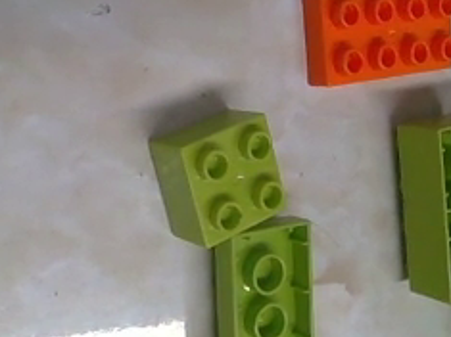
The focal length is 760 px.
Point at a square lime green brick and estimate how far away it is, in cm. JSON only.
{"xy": [219, 179], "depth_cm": 21.6}
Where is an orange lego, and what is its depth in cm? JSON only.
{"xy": [386, 33], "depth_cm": 26.4}
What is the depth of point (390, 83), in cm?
28.0
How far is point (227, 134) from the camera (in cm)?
22.2
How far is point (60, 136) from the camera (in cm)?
21.7
